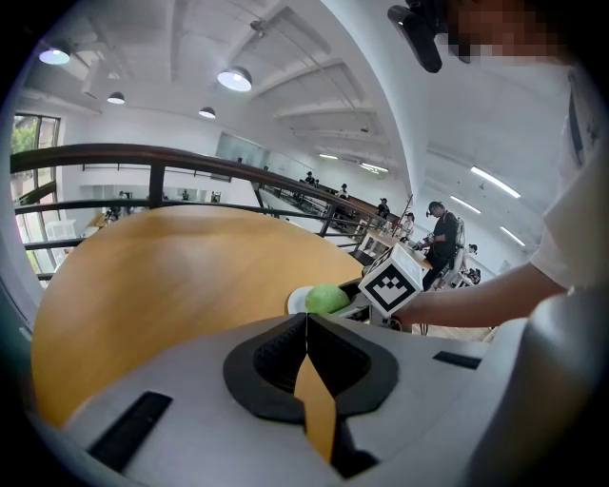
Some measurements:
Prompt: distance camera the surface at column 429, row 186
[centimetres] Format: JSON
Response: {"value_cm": 479}

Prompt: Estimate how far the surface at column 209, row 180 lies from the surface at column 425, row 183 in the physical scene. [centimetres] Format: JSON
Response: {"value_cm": 899}

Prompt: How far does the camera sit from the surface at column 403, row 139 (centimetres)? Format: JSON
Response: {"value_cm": 174}

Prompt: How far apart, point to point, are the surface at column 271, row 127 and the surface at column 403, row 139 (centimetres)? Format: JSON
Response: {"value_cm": 593}

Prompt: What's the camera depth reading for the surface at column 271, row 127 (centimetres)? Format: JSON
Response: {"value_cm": 537}

